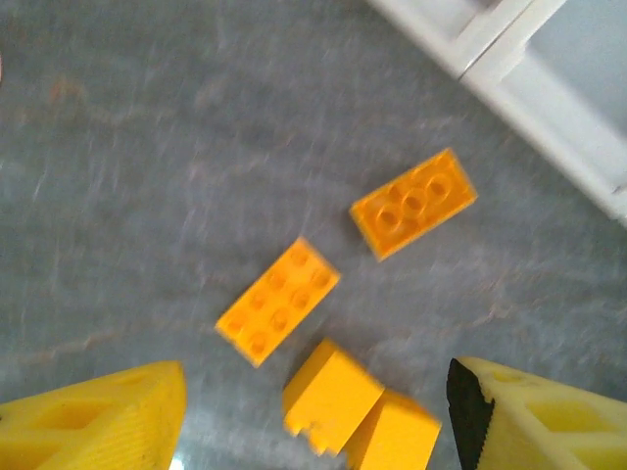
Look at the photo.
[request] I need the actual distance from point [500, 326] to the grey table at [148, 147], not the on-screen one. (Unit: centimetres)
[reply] 22.8 cm
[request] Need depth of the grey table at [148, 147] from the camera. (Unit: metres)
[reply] 0.209 m
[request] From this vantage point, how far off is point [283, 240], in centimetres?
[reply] 21.6 cm
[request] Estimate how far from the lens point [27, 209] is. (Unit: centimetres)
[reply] 19.9 cm
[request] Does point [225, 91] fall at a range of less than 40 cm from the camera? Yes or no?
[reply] Yes
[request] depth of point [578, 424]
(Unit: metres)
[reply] 0.068 m
